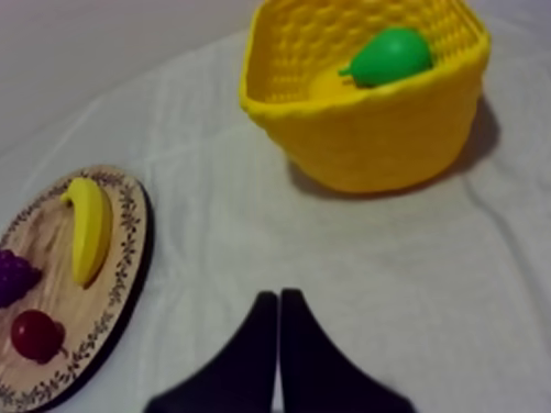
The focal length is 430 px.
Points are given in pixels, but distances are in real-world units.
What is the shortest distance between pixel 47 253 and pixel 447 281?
41.6cm

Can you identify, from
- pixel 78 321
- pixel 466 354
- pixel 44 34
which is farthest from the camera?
pixel 44 34

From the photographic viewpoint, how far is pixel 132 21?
0.565 meters

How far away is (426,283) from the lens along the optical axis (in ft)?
0.873

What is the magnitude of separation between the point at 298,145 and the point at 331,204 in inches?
2.72

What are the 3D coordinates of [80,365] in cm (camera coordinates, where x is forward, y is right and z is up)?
(31.3, -16.4, -13.2)

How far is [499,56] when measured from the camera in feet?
1.218

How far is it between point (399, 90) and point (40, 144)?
61.1cm

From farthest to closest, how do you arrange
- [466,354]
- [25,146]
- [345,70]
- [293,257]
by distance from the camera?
[25,146]
[345,70]
[293,257]
[466,354]

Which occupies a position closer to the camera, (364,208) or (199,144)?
(364,208)

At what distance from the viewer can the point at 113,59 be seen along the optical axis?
0.605 metres

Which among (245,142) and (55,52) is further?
(55,52)

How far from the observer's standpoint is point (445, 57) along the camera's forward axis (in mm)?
345

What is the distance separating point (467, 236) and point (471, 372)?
97 mm

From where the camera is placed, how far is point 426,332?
247 millimetres

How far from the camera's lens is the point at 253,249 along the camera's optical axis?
1.107 ft

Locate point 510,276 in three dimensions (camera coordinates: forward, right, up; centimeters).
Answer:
(24.5, 15.2, -4.5)

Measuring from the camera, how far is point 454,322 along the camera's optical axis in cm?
24.3

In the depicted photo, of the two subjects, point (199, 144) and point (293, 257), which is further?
point (199, 144)

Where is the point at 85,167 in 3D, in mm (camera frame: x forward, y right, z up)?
(495, -238, 49)

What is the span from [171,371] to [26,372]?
0.559ft

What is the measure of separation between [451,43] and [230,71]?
0.288 metres

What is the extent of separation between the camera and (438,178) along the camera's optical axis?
1.030 ft
